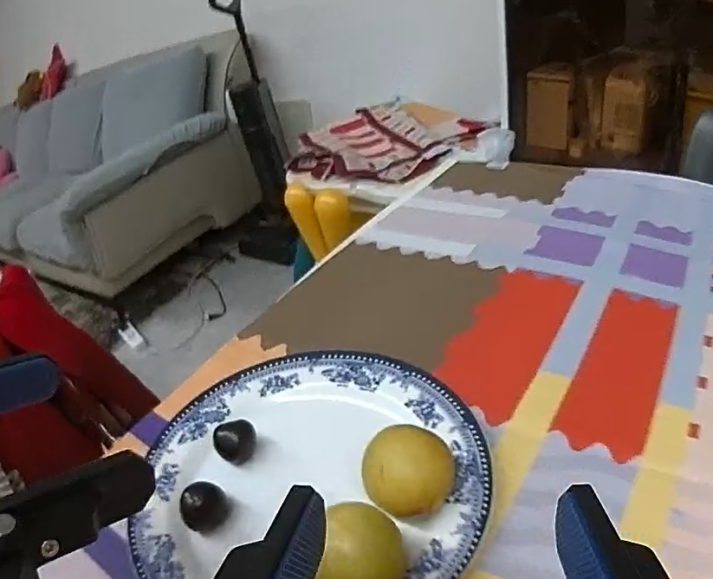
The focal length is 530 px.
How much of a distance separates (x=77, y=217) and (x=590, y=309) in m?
1.655

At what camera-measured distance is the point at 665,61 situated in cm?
105.3

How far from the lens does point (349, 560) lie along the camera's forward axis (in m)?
0.213

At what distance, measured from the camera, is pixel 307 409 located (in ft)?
1.144

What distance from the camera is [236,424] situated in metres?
0.319

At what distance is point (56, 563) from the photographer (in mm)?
273

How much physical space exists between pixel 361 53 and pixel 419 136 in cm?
50.5

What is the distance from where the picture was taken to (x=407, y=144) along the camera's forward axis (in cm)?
145.8

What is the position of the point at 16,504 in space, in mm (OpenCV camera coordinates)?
(-78, 44, 95)

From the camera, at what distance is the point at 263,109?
1.879m

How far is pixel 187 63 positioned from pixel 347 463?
84.74 inches

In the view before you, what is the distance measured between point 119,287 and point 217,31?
3.669 ft

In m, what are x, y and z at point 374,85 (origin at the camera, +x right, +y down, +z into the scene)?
(0.045, -0.720, 1.792)

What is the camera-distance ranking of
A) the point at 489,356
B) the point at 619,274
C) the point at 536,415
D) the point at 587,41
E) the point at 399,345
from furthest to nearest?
the point at 587,41 > the point at 619,274 > the point at 399,345 > the point at 489,356 > the point at 536,415

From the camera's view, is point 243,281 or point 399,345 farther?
point 243,281

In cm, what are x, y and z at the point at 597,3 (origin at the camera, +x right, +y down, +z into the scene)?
(54.7, -71.9, 107.5)

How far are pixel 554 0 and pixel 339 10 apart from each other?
831 mm

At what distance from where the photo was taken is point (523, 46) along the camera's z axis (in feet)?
3.913

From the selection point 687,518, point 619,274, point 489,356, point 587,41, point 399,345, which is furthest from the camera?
point 587,41

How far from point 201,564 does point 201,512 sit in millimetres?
29

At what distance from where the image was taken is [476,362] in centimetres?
36.8

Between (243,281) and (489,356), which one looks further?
(243,281)

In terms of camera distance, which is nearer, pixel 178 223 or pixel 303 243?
pixel 303 243
